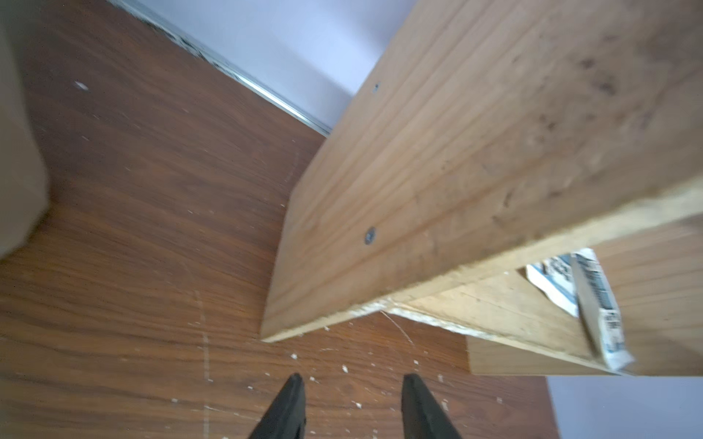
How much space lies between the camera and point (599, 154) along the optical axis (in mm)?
62

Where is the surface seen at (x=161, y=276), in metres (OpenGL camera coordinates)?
(-0.191, -0.035, -0.246)

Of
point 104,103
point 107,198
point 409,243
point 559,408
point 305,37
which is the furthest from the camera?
point 559,408

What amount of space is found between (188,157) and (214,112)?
0.085m

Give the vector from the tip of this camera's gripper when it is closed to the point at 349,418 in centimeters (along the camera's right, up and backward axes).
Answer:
(-0.4, -15.5, -20.6)

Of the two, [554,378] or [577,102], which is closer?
[577,102]

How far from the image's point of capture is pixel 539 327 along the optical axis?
196 millimetres

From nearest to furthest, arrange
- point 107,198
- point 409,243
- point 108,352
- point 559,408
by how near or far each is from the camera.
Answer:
point 409,243, point 108,352, point 107,198, point 559,408

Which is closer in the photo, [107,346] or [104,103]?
[107,346]

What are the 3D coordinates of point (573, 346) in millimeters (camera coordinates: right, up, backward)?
(198, -90, -219)

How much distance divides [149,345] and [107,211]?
12.9 centimetres

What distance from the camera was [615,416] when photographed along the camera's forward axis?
0.499 metres

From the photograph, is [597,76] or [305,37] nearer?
[597,76]

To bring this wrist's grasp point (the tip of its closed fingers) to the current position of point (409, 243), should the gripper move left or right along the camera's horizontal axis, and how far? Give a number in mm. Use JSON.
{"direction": "right", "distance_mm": 25}

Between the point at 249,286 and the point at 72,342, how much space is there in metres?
0.142

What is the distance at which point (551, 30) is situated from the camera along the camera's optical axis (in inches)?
3.37

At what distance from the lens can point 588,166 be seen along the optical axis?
0.063 meters

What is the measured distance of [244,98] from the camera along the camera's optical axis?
38.6cm

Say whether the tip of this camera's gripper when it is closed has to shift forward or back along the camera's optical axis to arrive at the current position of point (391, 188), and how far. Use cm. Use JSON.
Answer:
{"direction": "forward", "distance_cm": 4.1}

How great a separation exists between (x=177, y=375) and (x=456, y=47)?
1.045 feet

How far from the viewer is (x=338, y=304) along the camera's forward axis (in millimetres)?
143

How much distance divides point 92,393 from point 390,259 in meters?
0.261

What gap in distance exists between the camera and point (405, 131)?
0.476 ft

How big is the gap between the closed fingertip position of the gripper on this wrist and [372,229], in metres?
0.070

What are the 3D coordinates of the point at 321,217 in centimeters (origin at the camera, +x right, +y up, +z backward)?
(-2.6, 1.7, -21.5)

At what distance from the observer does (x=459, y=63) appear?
0.122 meters

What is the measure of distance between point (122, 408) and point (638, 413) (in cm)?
81.7
